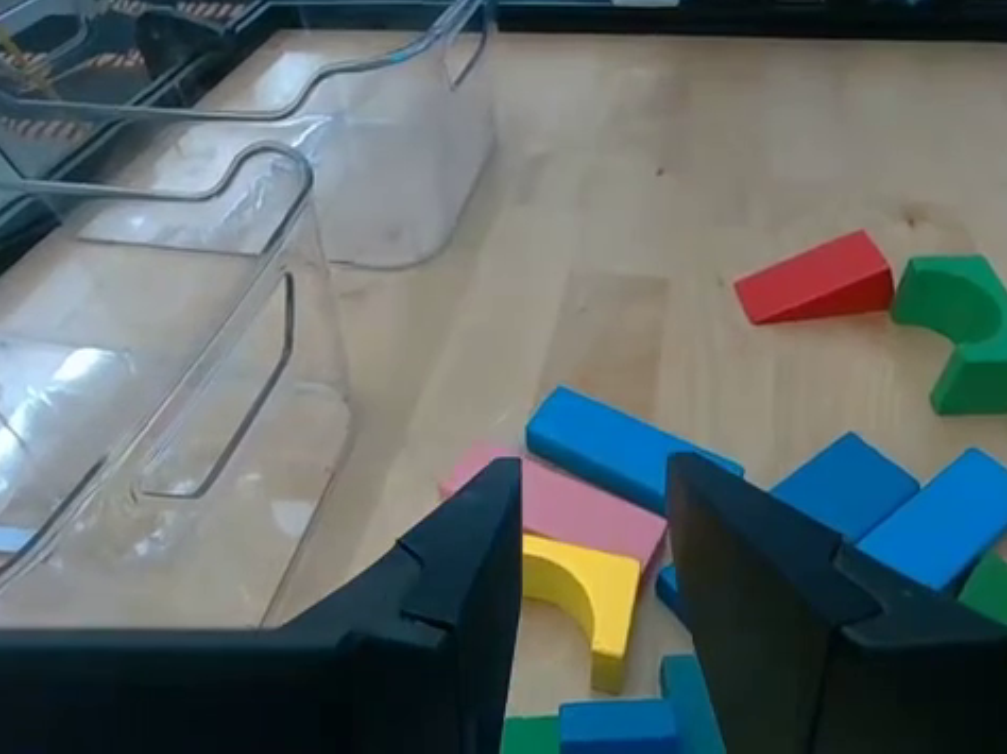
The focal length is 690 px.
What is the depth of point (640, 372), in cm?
28.0
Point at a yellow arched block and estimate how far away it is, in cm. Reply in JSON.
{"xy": [576, 576], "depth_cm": 19.1}
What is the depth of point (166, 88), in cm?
46.2
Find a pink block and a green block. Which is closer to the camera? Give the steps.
Pink block: pixel (576, 512), depth ~ 22.1 cm
Green block: pixel (954, 300), depth ~ 27.1 cm
Depths: 22.1 < 27.1
Answer: pink block
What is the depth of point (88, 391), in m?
0.292
